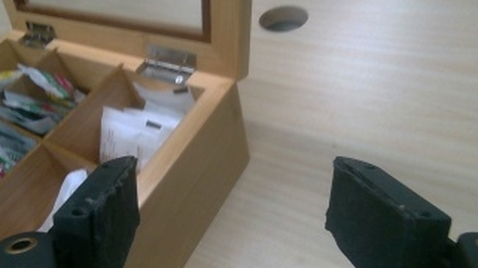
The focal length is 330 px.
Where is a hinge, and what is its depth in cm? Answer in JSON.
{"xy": [170, 63], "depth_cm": 19.9}
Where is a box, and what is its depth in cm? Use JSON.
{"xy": [121, 46], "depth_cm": 21.6}
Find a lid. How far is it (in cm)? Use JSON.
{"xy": [130, 15], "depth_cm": 20.8}
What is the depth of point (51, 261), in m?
0.060
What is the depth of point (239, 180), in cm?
22.6
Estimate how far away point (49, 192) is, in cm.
19.1
